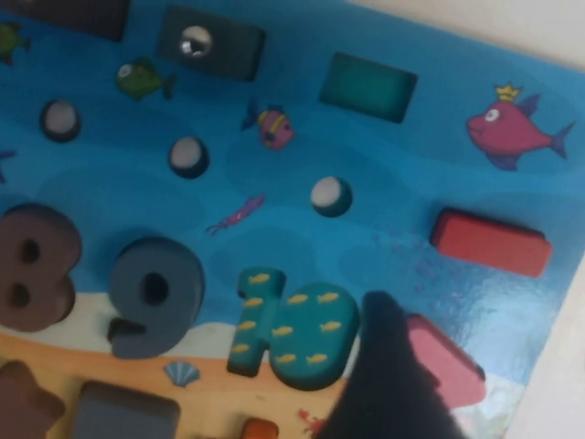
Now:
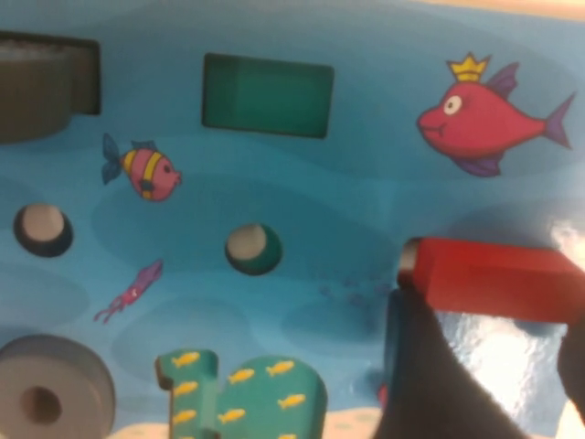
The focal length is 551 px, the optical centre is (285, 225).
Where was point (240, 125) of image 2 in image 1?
[344, 105]
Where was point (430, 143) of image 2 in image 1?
[472, 139]
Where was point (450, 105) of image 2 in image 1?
[490, 115]
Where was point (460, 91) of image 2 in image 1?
[498, 107]
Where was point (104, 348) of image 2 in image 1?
[205, 256]
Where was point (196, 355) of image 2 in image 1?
[267, 276]
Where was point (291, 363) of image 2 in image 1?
[336, 295]
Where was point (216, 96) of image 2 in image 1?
[332, 81]
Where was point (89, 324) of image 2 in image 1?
[199, 234]
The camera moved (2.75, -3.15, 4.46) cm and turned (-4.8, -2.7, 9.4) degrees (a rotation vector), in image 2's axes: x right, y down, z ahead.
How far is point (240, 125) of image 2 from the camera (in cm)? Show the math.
Same point in image 1: (344, 105)
Lens distortion: small
Corrected for the turn = (344, 105) rotated by (4.8, 2.7, -9.4) degrees = (347, 45)
Parallax in x = 347 - 240 = 107 px
Pixels from centre = 347 - 285 = 62 px
Depth = (focal length * move right - pixels from centre * move ahead) / parallax = (551 * 2.75 - 62 * 4.46) / 107 = (1515.25 - 276.52) / 107 = 1238.73 / 107 = 11.6 cm
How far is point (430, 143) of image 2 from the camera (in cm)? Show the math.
Same point in image 1: (472, 139)
Lens distortion: small
Corrected for the turn = (472, 139) rotated by (4.8, 2.7, -9.4) degrees = (484, 56)
Parallax in y = 56 - 143 = -87 px
Pixels from centre = 56 - 225 = -169 px
Depth = (focal length * move down - pixels from centre * move ahead) / parallax = (551 * (-3.15) - (-169) * 4.46) / (-87) = (-1735.65 - (-753.74)) / (-87) = -981.91 / (-87) = 11.3 cm
